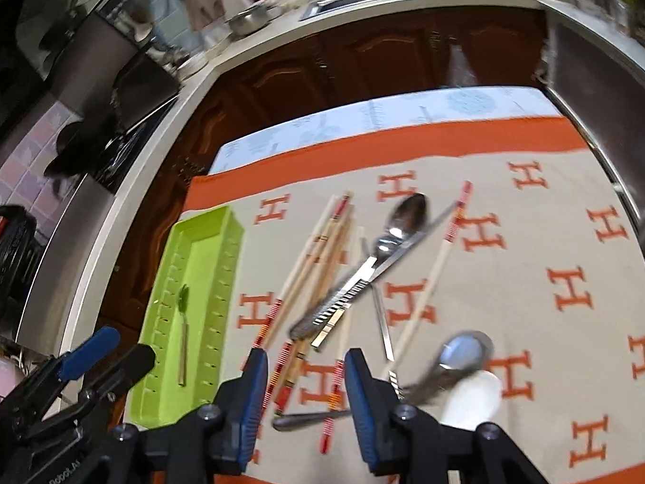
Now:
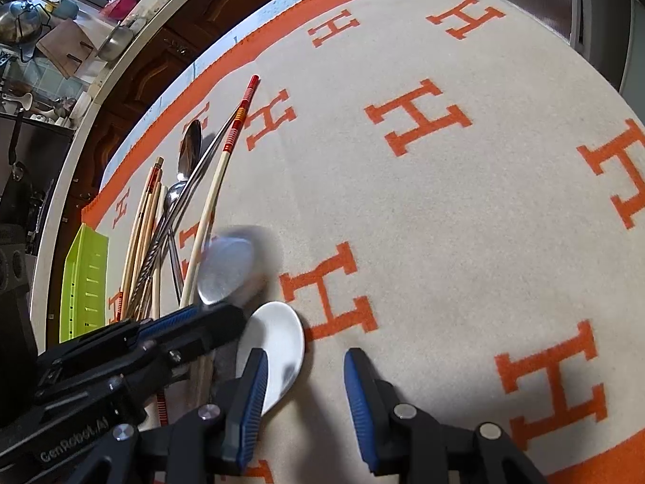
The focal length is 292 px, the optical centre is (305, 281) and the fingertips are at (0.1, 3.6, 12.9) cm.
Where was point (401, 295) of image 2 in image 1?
[547, 386]
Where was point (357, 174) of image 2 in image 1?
[537, 310]
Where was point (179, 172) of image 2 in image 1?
[391, 227]
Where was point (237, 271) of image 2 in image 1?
[473, 356]
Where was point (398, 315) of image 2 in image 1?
[543, 396]
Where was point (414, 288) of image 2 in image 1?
[554, 385]
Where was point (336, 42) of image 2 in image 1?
[532, 195]
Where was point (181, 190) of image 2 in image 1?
[396, 248]
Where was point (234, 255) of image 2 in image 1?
[472, 346]
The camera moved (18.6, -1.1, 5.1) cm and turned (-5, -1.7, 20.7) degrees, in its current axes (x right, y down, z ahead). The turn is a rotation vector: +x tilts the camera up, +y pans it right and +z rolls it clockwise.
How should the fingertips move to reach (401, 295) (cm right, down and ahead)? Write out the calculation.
In image 1: (547, 386)
Lens distortion: too large to triangulate
Depth ~ 12.1 cm
Right of the camera = (x - centre x) * depth / focal length = (401 - 305) * 12.1 / 292 = 4.0 cm
Down from the camera = (y - centre y) * depth / focal length = (295 - 281) * 12.1 / 292 = 0.6 cm
From the fingertips = (right, down, depth) - fingertips = (4.0, 0.6, 12.1) - (0.1, 3.6, 12.9) = (3.9, -3.0, -0.8) cm
Between the fingers? no
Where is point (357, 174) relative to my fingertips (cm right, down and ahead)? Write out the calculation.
In image 1: (537, 310)
Lens distortion: too large to triangulate
Depth ~ 14.5 cm
Right of the camera ~ 2.7 cm
Down from the camera ~ -5.6 cm
From the fingertips = (right, down, depth) - fingertips = (2.7, -5.6, 14.5) - (0.1, 3.6, 12.9) = (2.6, -9.2, 1.6) cm
Between the fingers? no
